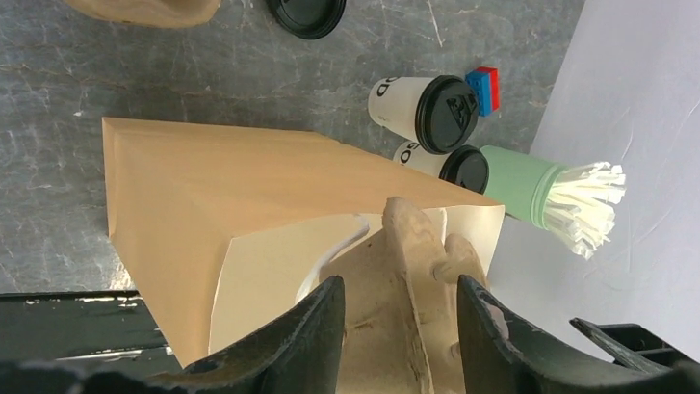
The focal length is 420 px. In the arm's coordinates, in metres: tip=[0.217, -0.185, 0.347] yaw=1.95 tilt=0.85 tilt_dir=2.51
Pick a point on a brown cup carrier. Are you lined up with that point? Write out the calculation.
Brown cup carrier: pixel (399, 270)
Where the gripper would land, going straight down: (281, 215)
Gap right in the picture ≈ 0.010 m
Gap up in the picture ≈ -0.004 m
Picture right, in the arm's axes = (cos(yaw), sin(yaw)) = (cos(1.95), sin(1.95)) = (-0.370, 0.929)
Picture up, in the arm's axes = (-sin(yaw), cos(yaw)) = (-0.929, -0.370)
Move = gap right × picture right + gap up × picture up = 0.010 × (-0.370, 0.929) + (-0.004) × (-0.929, -0.370) = (0.000, 0.011) m
New position = tip + move = (0.217, -0.185) + (0.000, 0.011) = (0.217, -0.174) m
Length of the move = √(0.000² + 0.011²) = 0.011 m
Lined up (within 0.02 m)? 0.011 < 0.02, so yes
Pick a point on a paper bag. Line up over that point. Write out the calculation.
Paper bag: pixel (237, 201)
Where the gripper would land, going straight down: (281, 215)
Gap right in the picture ≈ -0.012 m
Gap up in the picture ≈ 0.004 m
Picture right, in the arm's axes = (cos(yaw), sin(yaw)) = (cos(1.95), sin(1.95)) = (-0.370, 0.929)
Picture up, in the arm's axes = (-sin(yaw), cos(yaw)) = (-0.929, -0.370)
Move = gap right × picture right + gap up × picture up = -0.012 × (-0.370, 0.929) + 0.004 × (-0.929, -0.370) = (0.001, -0.013) m
New position = tip + move = (0.217, -0.185) + (0.001, -0.013) = (0.218, -0.198) m
Length of the move = √(0.001² + (-0.013)²) = 0.013 m
Lined up before the move (within 0.02 m)? 0.013 < 0.02, so yes
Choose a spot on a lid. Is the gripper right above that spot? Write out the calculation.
Lid: pixel (447, 115)
Where the gripper would land, going straight down: (281, 215)
Gap right in the picture ≈ 0.281 m
Gap up in the picture ≈ -0.012 m, after correcting for the viewing angle (in raw pixels, the point is above the landing spot)
Picture right, in the arm's axes = (cos(yaw), sin(yaw)) = (cos(1.95), sin(1.95)) = (-0.370, 0.929)
Picture up, in the arm's axes = (-sin(yaw), cos(yaw)) = (-0.929, -0.370)
Move = gap right × picture right + gap up × picture up = 0.281 × (-0.370, 0.929) + (-0.012) × (-0.929, -0.370) = (-0.093, 0.265) m
New position = tip + move = (0.217, -0.185) + (-0.093, 0.265) = (0.124, 0.080) m
Length of the move = √((-0.093)² + 0.265²) = 0.281 m
Lined up (within 0.02 m)? 0.281 ≥ 0.02, so no
